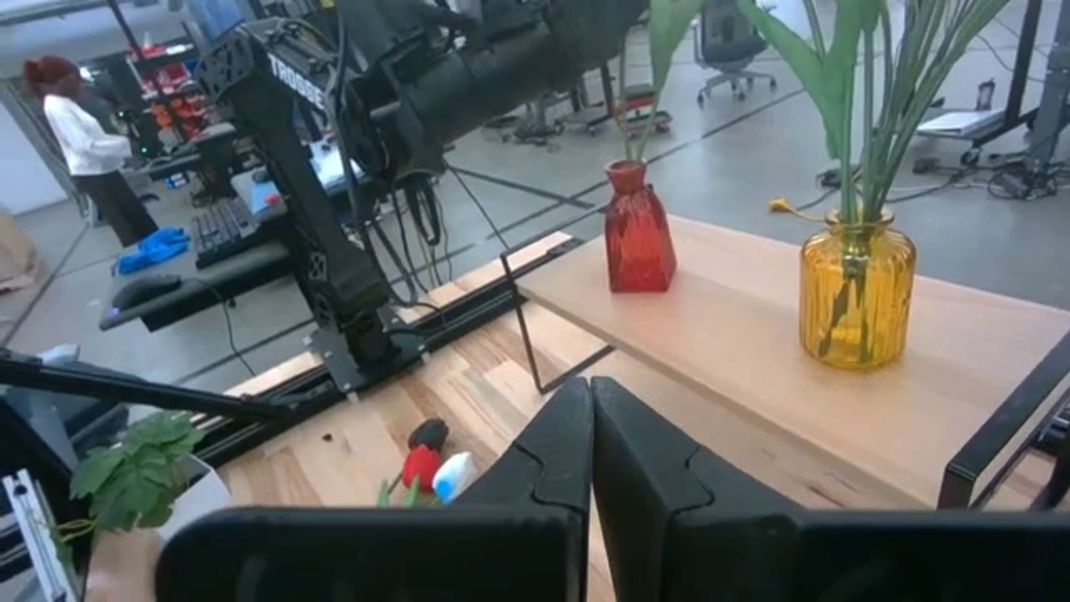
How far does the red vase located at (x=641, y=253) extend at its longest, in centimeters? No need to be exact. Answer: 11 cm.
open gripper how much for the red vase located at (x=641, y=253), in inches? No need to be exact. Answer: Best guess: 2 in.
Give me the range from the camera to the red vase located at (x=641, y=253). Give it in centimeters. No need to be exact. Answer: Depth: 47 cm.
